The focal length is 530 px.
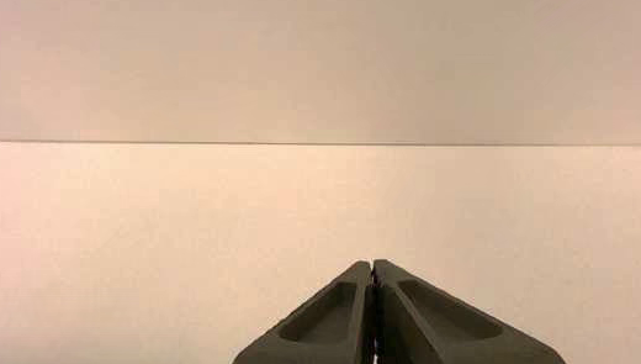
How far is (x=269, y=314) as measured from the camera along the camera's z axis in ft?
1.78

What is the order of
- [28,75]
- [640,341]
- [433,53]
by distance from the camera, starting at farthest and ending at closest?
[28,75] > [433,53] > [640,341]

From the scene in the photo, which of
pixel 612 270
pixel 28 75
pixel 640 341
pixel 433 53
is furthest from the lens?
pixel 28 75

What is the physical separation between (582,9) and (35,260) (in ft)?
2.23

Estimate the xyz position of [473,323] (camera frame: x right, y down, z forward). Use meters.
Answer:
(0.028, 0.026, 0.093)

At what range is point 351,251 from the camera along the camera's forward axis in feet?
1.92

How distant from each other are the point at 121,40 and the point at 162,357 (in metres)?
0.38

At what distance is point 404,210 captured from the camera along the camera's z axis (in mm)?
618

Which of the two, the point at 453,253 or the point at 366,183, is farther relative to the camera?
the point at 366,183

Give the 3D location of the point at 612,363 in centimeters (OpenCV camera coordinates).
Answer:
(26.5, 16.5, 46.0)

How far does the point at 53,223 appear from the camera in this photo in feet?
2.20

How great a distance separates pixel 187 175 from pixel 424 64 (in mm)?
338

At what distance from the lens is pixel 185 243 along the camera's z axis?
0.62 metres

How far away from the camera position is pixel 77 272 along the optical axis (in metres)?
0.61

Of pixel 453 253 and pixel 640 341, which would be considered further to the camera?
pixel 453 253

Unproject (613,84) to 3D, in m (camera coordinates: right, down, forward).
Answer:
(0.345, -0.115, 0.599)

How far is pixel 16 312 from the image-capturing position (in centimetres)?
58.0

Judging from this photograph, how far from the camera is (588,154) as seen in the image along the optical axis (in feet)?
2.13

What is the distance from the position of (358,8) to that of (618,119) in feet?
1.14

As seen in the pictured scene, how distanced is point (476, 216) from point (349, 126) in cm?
20.5

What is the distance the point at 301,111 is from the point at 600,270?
1.313 ft

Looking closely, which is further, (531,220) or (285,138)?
(285,138)

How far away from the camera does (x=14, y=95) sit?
74.5cm
